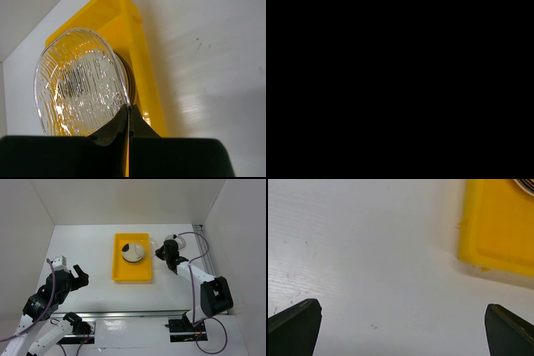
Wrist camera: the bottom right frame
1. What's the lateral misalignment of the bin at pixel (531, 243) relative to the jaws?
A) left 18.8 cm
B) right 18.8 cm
B
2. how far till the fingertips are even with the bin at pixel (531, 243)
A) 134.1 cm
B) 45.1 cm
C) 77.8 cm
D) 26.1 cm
D
